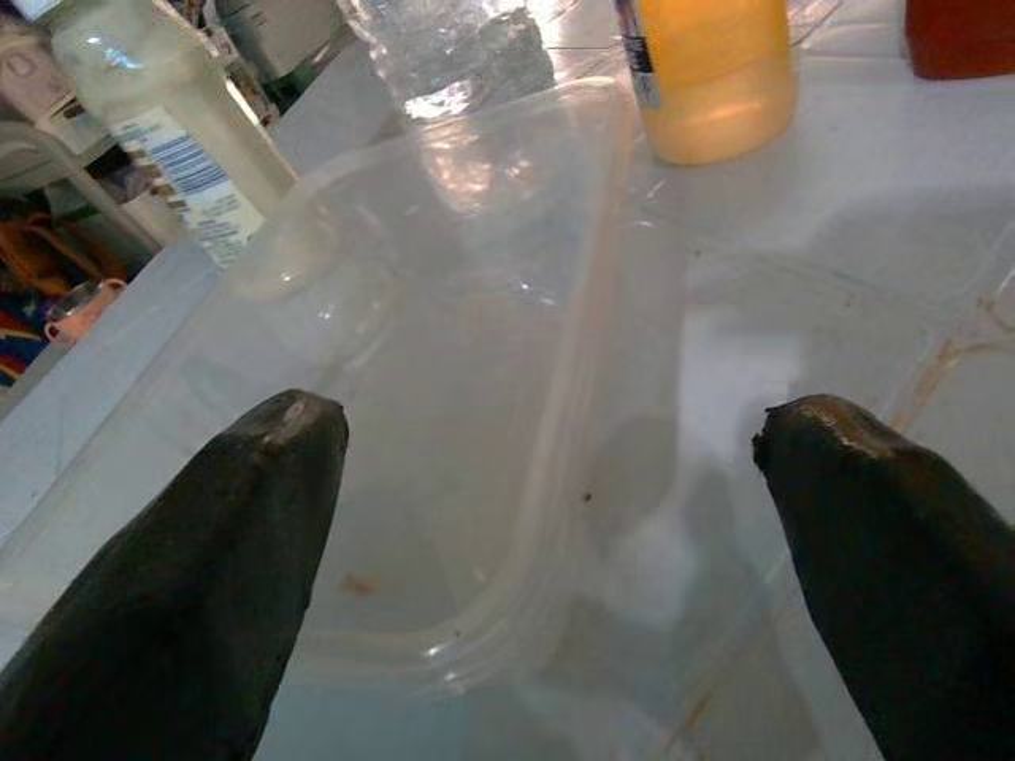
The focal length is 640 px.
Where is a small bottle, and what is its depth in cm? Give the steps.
Location: (146, 72)
Edges: (117, 137), (213, 56)
Size in pixels = sqrt((213 - 117)^2 + (137 - 56)^2) = 126 px
Actual size: about 4.6 cm
Depth = focal length * actual size / size in pixels = 640 * 4.6 / 126 = 23.4 cm
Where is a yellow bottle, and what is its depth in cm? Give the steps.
Location: (709, 62)
Edges: (635, 85), (792, 64)
Size in pixels = sqrt((792 - 635)^2 + (85 - 64)^2) = 158 px
Actual size: about 5.3 cm
Depth = focal length * actual size / size in pixels = 640 * 5.3 / 158 = 21.5 cm
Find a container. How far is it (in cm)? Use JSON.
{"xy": [446, 316], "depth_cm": 22.7}
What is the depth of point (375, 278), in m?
0.244
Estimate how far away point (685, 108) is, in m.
0.221
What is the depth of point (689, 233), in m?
0.209
